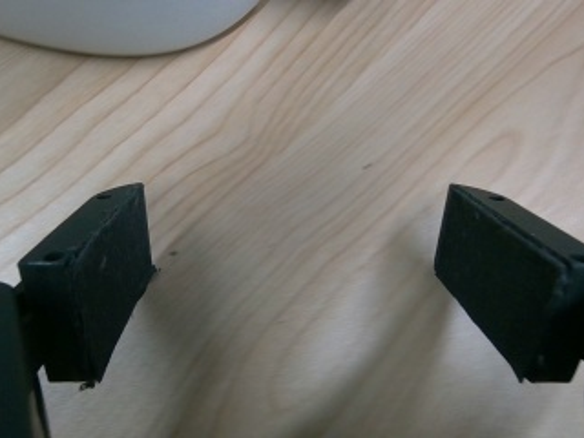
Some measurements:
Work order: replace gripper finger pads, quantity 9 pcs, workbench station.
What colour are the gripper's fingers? The gripper's fingers are black.
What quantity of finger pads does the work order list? 9 pcs
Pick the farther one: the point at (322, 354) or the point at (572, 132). point at (572, 132)
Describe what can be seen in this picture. Two gripper fingers reach in from the left and right sides over a surface with a visible wood grain. A smooth, pale object with a curved edge is partly in view at the top left. The area between the fingers is empty.
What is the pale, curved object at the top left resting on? The wood-grain surface
